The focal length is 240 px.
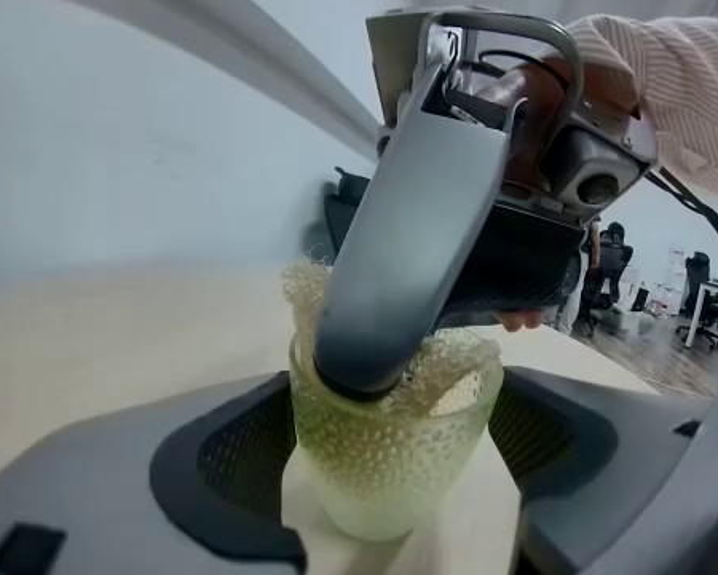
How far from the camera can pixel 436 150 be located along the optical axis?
0.059 meters

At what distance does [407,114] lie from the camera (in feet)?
0.206

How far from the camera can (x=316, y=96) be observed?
82.5 centimetres

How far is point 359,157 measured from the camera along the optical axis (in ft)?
4.079

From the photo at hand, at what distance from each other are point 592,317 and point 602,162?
3.045m

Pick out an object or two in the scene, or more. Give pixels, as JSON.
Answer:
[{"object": "yellowish mesh scrubber", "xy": [453, 361]}]

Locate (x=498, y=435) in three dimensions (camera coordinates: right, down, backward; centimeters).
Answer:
(4.9, 5.6, -7.4)

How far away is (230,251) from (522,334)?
2.580 feet

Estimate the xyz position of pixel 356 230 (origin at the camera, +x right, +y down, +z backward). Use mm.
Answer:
(-1, -15, -65)

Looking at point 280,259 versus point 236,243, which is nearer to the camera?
point 236,243

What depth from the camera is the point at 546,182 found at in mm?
88

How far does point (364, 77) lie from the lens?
876mm

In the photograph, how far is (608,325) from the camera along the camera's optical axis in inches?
72.21

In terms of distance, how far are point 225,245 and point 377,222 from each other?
769 mm

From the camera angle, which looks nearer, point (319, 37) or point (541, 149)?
point (541, 149)

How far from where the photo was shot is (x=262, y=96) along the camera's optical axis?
2.068 ft

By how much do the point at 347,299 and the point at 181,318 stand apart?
1.002 feet

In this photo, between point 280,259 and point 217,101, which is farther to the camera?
point 280,259
